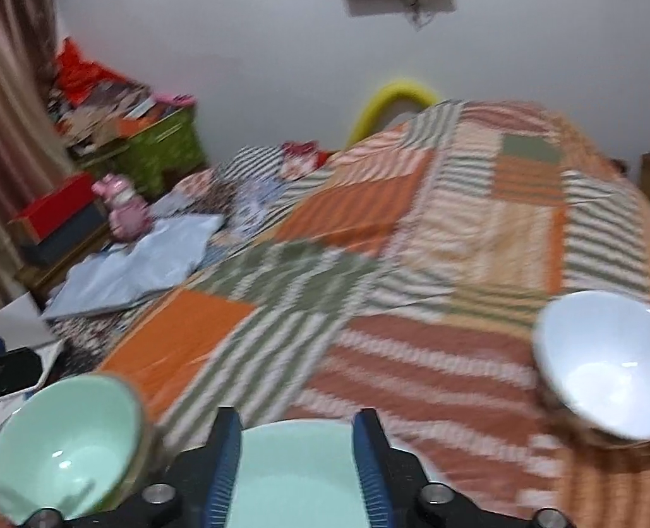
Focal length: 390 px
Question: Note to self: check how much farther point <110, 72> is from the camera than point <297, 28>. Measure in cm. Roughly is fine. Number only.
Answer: 28

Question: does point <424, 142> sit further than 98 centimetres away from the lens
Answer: no

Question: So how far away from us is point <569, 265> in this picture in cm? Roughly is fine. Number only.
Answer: 39

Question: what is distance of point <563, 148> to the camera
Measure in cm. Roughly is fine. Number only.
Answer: 58

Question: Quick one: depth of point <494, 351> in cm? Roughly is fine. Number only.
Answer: 28

